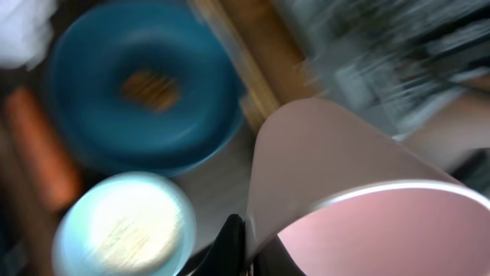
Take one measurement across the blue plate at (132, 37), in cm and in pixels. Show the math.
Real size ≈ 19.8 cm
Opposite edges: (49, 83), (241, 93)
Size in pixels = sqrt((241 - 49)^2 + (93 - 83)^2) = 192 px
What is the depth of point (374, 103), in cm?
31.7
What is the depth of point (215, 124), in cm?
31.4
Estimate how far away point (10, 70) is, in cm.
27.5
